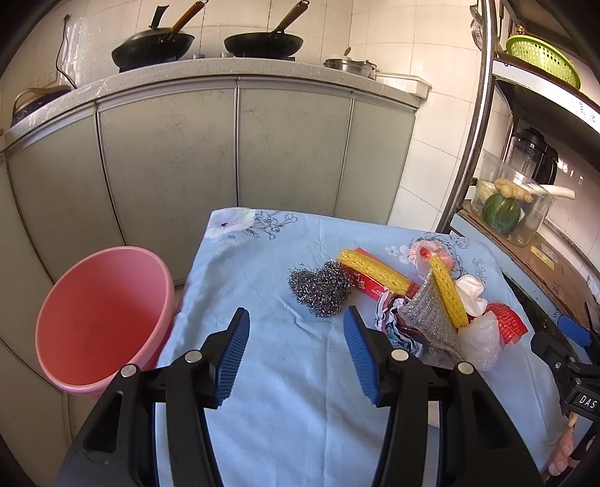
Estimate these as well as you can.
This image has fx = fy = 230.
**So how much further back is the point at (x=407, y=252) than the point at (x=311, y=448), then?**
210 mm.

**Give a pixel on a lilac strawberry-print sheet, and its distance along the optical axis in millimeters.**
Lilac strawberry-print sheet not visible.

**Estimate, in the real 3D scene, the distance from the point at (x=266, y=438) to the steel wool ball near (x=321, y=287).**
146 mm.

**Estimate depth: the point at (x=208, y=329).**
205 mm.

